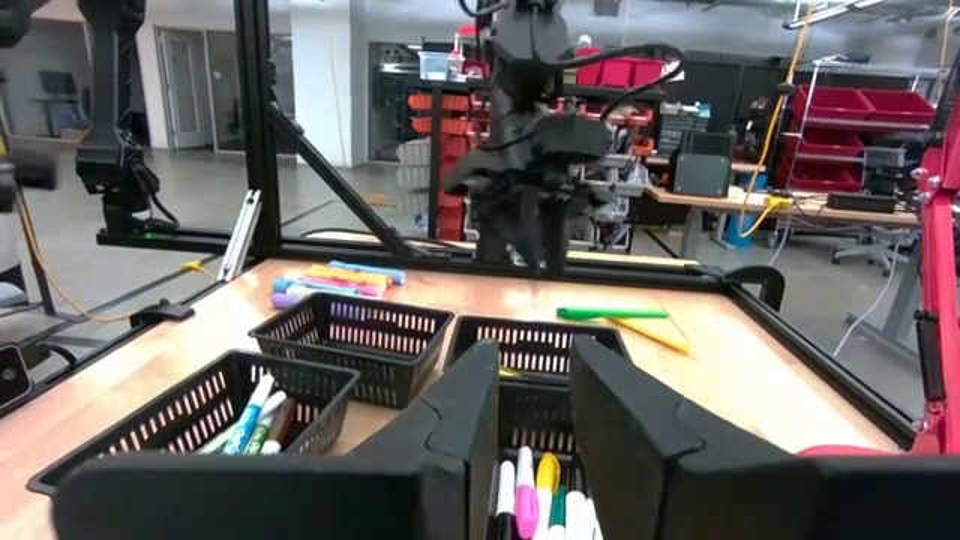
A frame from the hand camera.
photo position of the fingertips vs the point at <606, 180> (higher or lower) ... lower
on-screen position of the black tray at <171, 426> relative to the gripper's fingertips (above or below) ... below
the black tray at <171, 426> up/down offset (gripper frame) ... down: 15.4 cm
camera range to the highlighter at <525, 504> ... 29.7 cm
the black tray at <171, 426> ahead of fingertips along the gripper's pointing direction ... 16.9 cm
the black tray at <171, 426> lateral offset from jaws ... left: 21.8 cm
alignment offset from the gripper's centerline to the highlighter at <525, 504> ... right: 1.6 cm, then down: 18.2 cm
